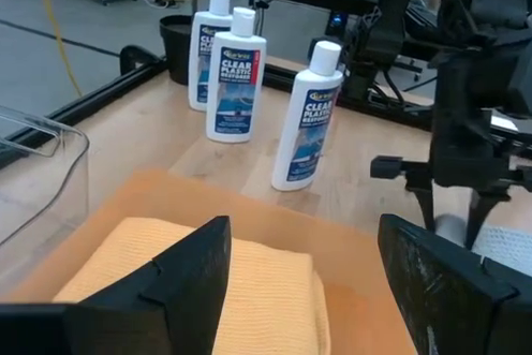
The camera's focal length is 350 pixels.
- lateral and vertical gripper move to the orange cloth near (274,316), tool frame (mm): left 8 and down 131
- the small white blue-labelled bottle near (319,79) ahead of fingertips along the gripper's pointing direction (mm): 268
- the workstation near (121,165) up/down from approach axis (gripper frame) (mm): down 90
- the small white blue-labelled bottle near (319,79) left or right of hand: right
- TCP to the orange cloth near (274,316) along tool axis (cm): 9.9
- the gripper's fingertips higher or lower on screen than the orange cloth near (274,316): higher
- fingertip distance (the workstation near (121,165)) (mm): 371
